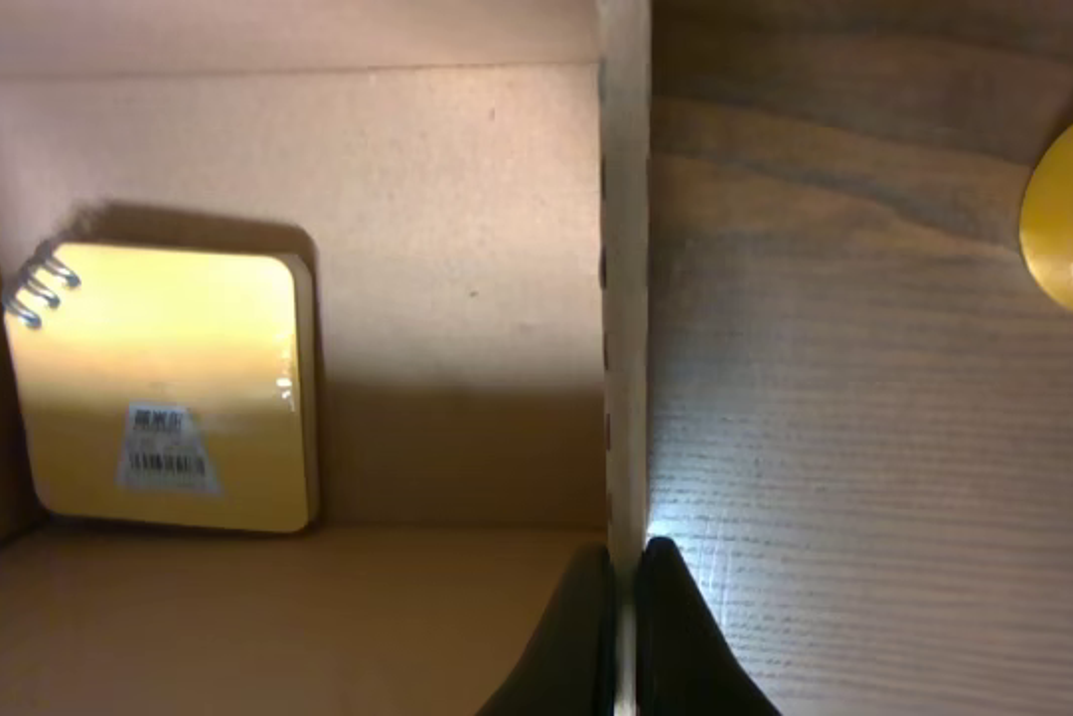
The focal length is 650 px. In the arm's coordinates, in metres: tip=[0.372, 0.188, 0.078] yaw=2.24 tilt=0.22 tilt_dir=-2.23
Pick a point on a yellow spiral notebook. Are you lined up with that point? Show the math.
Yellow spiral notebook: pixel (159, 335)
Where the gripper would land: (634, 412)
Gap right in the picture ≈ -0.124 m
Gap up in the picture ≈ 0.022 m
Picture right, in the arm's axes = (cos(yaw), sin(yaw)) = (cos(2.24), sin(2.24)) = (-0.620, 0.784)
Picture up, in the arm's axes = (-sin(yaw), cos(yaw)) = (-0.784, -0.620)
Move = gap right * picture right + gap up * picture up = -0.124 * (-0.620, 0.784) + 0.022 * (-0.784, -0.620) = (0.060, -0.111) m
New position = tip + move = (0.372, 0.188) + (0.060, -0.111) = (0.432, 0.077) m
Length of the move = sqrt(0.060^2 + (-0.111)^2) = 0.126 m
Lined up (within 0.02 m)? 0.126 >= 0.02, so no
